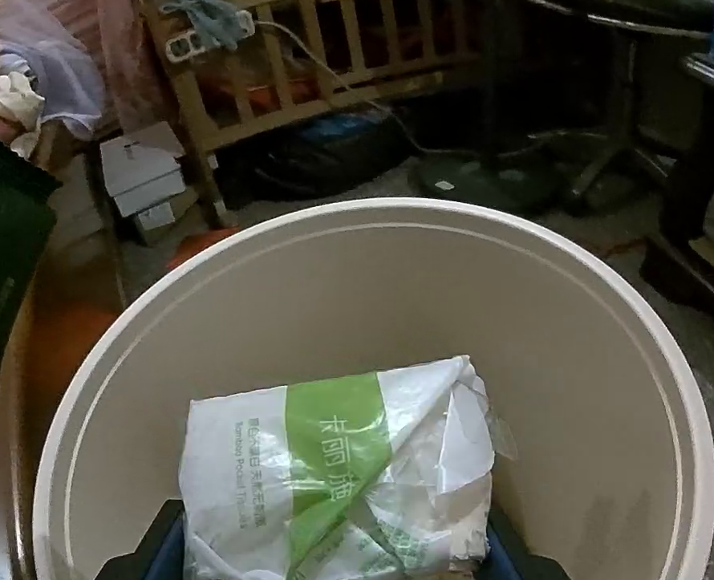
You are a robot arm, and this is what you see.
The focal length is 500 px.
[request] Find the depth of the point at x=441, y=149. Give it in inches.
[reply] 46.4 in
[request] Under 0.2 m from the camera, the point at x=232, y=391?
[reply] Nope
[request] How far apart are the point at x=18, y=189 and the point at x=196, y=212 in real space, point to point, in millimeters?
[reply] 1066 mm
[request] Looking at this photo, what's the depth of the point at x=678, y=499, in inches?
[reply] 5.1 in
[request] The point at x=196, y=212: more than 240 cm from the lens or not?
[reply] Nope
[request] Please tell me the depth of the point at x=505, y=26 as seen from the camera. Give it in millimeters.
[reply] 1042 mm
